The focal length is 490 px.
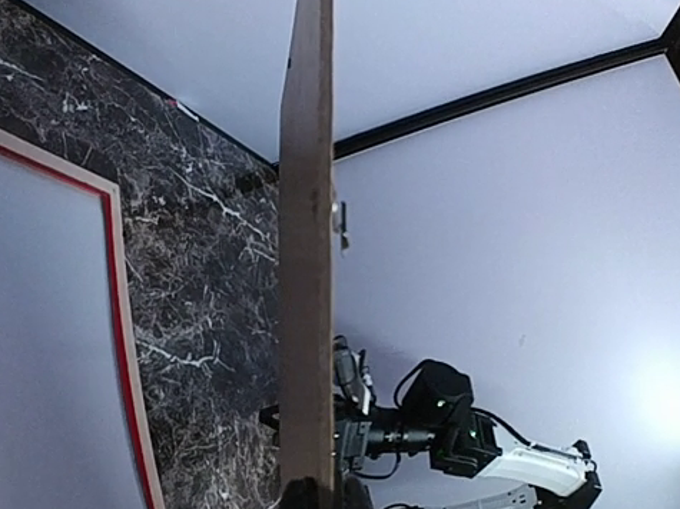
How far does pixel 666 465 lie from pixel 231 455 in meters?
0.86

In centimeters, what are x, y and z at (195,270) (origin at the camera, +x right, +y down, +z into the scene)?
(-18.4, 2.2, 60.9)

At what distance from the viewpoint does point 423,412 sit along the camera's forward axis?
20.96 inches

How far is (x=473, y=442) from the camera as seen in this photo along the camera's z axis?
0.56m

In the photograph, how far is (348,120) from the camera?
97.4cm

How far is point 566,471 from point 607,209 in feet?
1.80

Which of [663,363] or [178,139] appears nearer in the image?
[178,139]

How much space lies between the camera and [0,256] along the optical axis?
1.046 feet

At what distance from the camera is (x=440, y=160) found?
1.02 metres

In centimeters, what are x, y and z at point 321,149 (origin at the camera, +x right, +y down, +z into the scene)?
(-0.3, -1.9, 8.9)

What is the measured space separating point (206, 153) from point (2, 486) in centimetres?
57.7

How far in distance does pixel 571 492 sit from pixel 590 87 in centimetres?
81.2

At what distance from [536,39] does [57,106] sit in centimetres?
80.4

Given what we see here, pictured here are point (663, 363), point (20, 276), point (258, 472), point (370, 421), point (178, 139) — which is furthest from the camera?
point (663, 363)

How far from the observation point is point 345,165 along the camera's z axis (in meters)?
1.08

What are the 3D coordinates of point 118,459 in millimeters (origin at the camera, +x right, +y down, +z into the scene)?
(-193, 183, 378)

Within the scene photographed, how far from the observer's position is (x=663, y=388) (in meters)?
0.82

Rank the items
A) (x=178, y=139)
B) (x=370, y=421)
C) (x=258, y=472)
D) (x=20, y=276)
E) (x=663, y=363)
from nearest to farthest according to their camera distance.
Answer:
(x=20, y=276)
(x=370, y=421)
(x=258, y=472)
(x=178, y=139)
(x=663, y=363)

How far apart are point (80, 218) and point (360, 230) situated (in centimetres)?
69.3

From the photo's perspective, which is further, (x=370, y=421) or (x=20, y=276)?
(x=370, y=421)

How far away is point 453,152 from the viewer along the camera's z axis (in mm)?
1020

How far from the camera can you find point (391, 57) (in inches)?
30.78

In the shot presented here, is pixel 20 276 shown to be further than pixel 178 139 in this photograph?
No
